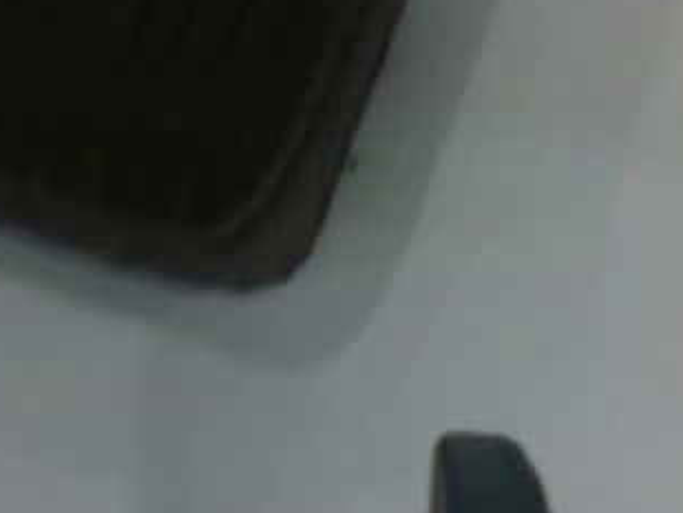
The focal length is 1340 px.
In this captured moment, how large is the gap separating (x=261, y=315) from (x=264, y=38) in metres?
0.112

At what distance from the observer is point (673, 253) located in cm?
46.3

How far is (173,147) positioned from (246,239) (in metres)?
0.128

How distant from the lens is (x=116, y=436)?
1.597 feet

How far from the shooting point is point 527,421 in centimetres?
45.4

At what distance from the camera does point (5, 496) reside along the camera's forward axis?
48.9 centimetres

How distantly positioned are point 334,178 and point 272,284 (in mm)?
44

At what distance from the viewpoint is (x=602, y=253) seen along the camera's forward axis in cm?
46.9

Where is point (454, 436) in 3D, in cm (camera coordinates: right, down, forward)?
(3.6, 5.9, 45.0)

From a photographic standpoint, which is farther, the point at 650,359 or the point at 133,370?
the point at 133,370

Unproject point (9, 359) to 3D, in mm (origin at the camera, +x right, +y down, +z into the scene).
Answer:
(-127, 40, 508)

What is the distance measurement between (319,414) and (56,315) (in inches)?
4.45

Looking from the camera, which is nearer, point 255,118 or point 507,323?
point 507,323

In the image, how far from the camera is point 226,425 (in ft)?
1.568

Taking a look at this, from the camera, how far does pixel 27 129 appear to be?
532 mm

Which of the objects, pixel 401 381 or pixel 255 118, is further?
pixel 255 118

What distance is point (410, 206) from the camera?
0.491 m

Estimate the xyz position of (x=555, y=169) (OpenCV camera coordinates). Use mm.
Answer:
(75, -31, 484)

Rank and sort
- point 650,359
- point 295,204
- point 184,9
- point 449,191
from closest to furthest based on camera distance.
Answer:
1. point 295,204
2. point 650,359
3. point 449,191
4. point 184,9

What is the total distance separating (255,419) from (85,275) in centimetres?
9.2

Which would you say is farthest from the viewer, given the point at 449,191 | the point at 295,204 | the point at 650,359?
the point at 449,191

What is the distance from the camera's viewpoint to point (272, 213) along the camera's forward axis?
40.2 centimetres

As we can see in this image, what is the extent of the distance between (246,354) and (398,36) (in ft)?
0.447
